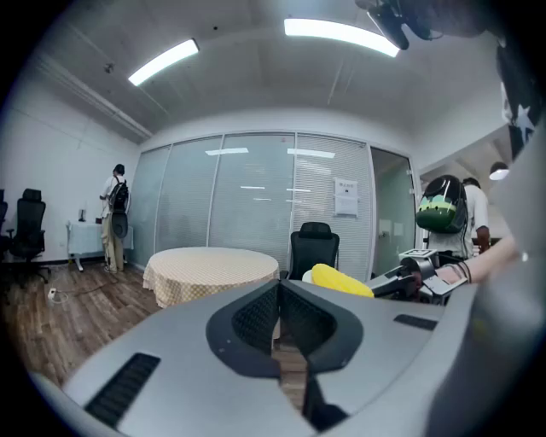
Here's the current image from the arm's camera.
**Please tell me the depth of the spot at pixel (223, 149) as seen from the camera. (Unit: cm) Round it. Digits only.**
171

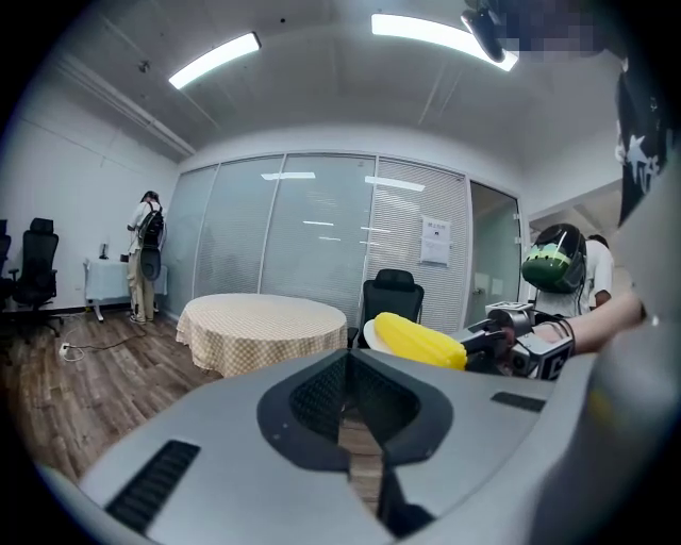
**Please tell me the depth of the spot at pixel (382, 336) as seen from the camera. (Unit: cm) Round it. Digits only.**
19

